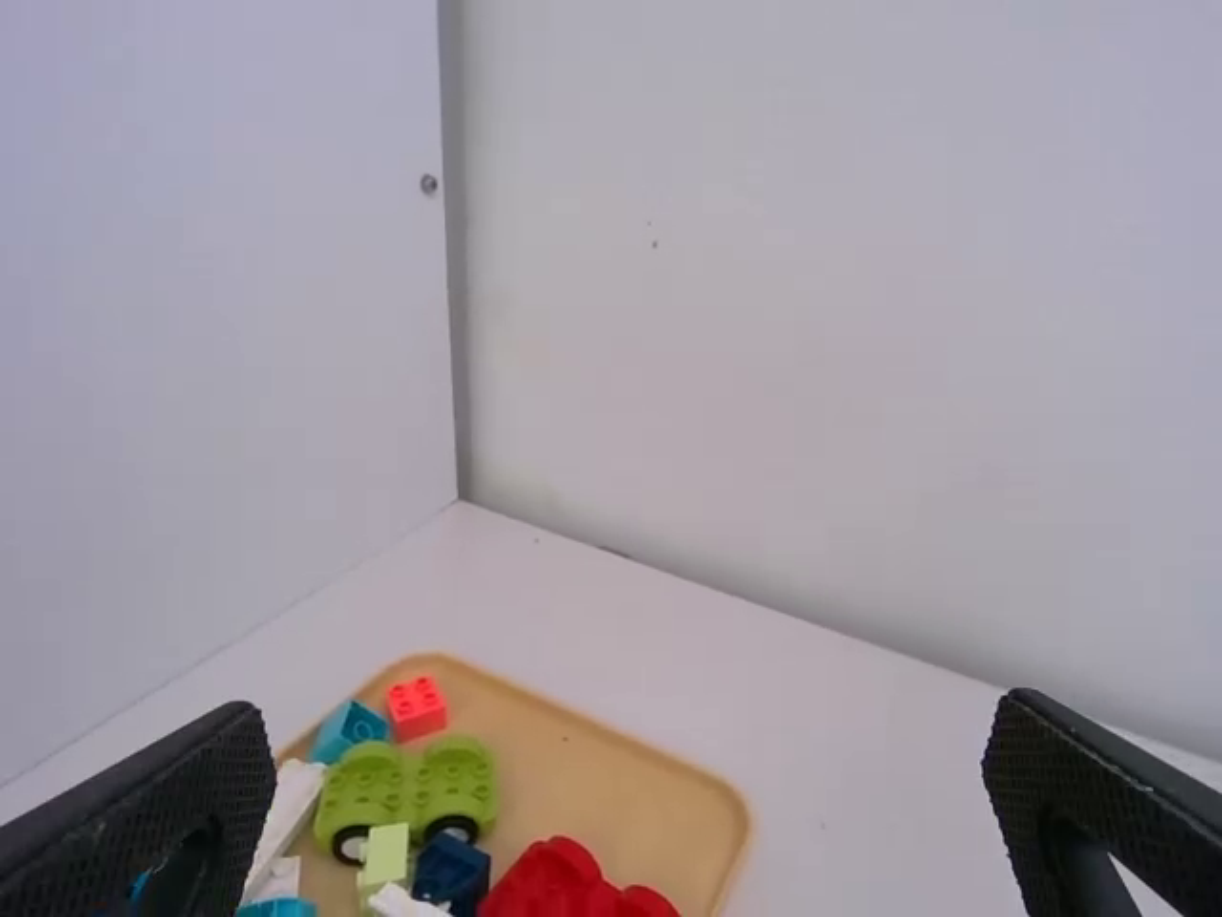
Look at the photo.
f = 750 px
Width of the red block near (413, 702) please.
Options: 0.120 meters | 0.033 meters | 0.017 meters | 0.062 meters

0.033 meters

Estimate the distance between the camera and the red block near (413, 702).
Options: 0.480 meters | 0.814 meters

0.480 meters

